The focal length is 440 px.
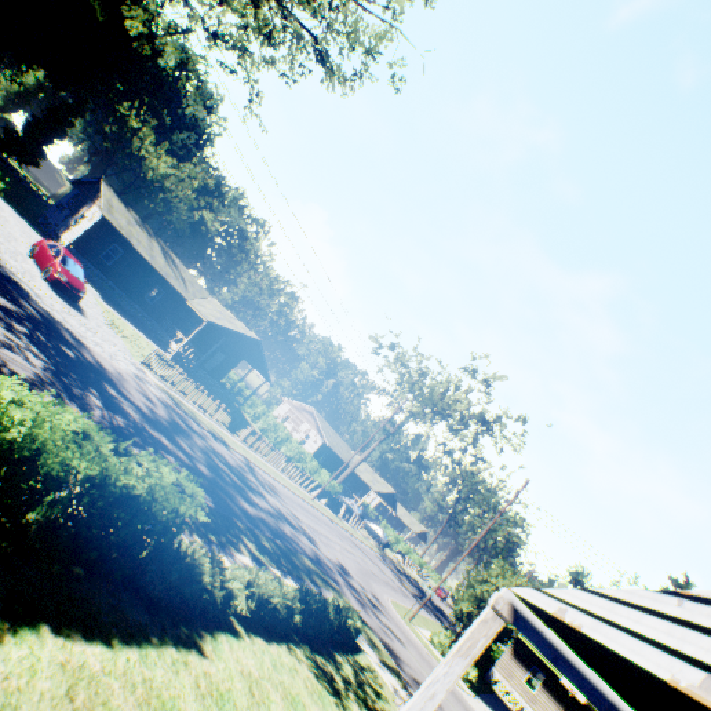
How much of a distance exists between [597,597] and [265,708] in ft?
22.9

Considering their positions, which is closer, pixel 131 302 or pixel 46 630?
pixel 46 630

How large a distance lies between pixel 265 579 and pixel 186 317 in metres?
35.0

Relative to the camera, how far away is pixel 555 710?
34315 millimetres

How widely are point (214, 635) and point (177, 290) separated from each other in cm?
3417

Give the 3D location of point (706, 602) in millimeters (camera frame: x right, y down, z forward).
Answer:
(1984, 1412, 2645)

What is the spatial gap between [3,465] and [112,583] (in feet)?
10.5

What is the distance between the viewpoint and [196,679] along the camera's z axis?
272 inches

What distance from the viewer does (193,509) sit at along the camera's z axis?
7551 millimetres

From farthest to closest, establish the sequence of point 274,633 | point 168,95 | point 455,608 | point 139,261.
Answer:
1. point 168,95
2. point 139,261
3. point 455,608
4. point 274,633

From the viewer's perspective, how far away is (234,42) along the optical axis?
19.3 meters

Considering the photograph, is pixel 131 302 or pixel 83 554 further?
pixel 131 302

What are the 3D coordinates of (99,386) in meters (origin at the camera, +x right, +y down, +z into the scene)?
(-8.89, 1.09, 14.73)

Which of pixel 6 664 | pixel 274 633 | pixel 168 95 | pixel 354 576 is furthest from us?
pixel 168 95

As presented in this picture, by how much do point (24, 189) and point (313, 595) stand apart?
206 ft

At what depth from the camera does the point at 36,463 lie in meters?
5.26

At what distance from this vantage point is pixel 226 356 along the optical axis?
46.3 meters

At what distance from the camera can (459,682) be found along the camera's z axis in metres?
25.0

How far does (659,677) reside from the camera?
8.18 feet

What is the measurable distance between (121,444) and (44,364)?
7589 millimetres

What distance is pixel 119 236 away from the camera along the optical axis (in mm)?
34039

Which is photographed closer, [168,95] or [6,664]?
[6,664]

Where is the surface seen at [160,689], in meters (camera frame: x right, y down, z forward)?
(-2.78, 4.74, 6.10)
